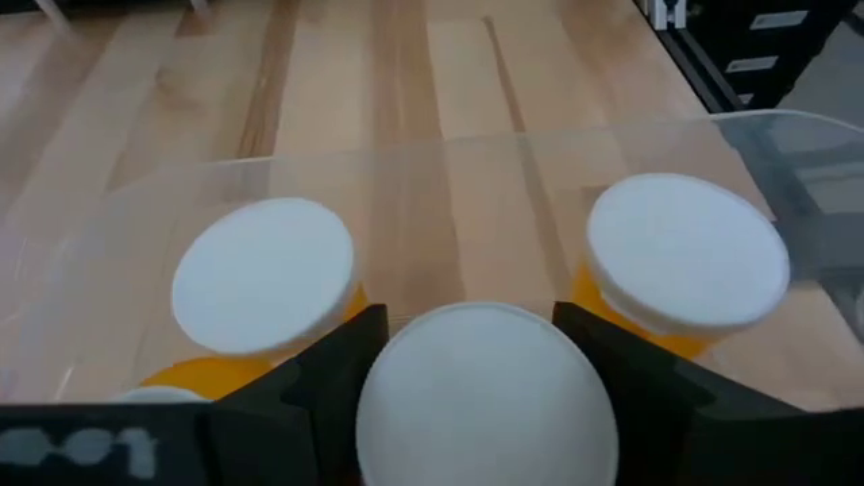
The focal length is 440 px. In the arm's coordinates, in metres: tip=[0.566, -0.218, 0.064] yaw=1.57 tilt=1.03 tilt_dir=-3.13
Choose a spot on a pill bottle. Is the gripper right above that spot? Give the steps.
Pill bottle: pixel (488, 392)
Spot straight below the gripper: (469, 402)
Error right in the picture: about -0.001 m
Error up in the picture: about -0.029 m, after correcting for the viewing angle (in raw pixels, the point is above the landing spot)
Picture right, in the arm's axes = (cos(yaw), sin(yaw)) = (cos(1.57), sin(1.57)) = (0.001, 1.000)
Picture up, in the arm's axes = (-sin(yaw), cos(yaw)) = (-1.000, 0.001)
Move = error right * picture right + error up * picture up = -0.001 * (0.001, 1.000) + (-0.029) * (-1.000, 0.001) = (0.029, -0.001) m
Goal = tip + move = (0.566, -0.218) + (0.029, -0.001) = (0.595, -0.219) m
Length of the move = sqrt(0.029^2 + (-0.001)^2) = 0.029 m
Lined up (within 0.02 m)? 0.029 >= 0.02, so no
